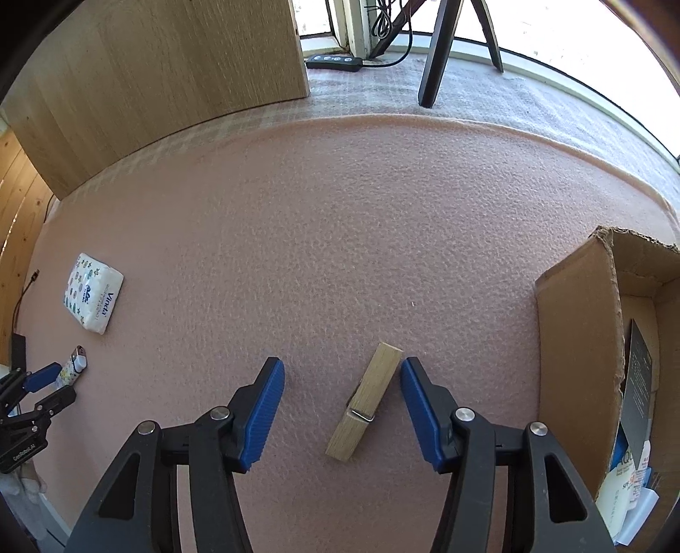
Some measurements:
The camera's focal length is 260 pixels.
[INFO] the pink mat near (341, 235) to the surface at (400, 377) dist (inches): 3.3
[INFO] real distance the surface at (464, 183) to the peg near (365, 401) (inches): 5.8
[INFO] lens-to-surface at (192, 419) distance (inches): 4.9
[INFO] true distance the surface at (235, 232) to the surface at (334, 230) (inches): 2.6
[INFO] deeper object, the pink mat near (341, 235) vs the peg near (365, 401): pink mat
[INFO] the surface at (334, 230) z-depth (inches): 5.9
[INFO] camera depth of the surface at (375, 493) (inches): 4.1
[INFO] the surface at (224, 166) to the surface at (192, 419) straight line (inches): 7.4
